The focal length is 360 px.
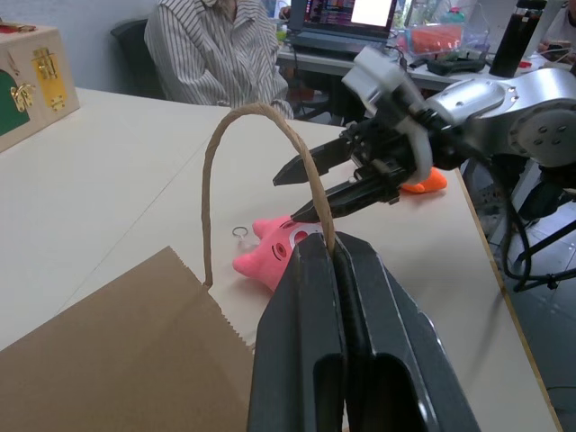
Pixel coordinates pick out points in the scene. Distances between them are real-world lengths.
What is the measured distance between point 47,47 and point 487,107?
72.3cm

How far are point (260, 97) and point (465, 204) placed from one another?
71.0 centimetres

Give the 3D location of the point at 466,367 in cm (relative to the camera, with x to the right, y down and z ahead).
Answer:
(15.5, 12.9, 30.2)

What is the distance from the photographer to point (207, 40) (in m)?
0.877

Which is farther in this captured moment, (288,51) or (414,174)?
(288,51)

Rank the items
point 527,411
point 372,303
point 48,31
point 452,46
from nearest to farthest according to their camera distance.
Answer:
point 372,303 → point 527,411 → point 48,31 → point 452,46

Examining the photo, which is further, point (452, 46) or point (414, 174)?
point (452, 46)

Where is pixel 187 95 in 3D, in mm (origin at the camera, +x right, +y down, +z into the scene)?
(-247, -308, 897)

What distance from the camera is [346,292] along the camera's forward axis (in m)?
0.071

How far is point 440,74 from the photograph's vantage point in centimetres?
103.1

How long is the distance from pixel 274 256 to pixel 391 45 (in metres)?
1.096

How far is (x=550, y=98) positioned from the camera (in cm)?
26.5

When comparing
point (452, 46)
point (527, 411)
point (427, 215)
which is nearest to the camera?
point (527, 411)

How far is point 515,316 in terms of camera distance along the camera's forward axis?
0.348 metres

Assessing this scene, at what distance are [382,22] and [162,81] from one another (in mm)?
760

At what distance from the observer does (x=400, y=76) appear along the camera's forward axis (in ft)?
0.830

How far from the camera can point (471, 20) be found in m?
1.166

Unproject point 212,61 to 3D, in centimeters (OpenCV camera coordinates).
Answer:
(-18.3, -39.4, 89.4)

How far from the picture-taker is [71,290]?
34.9cm

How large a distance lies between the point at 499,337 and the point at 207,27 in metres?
0.899

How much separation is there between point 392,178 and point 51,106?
0.664 meters

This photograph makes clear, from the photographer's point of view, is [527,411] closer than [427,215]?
Yes

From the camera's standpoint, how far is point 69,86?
0.701 meters
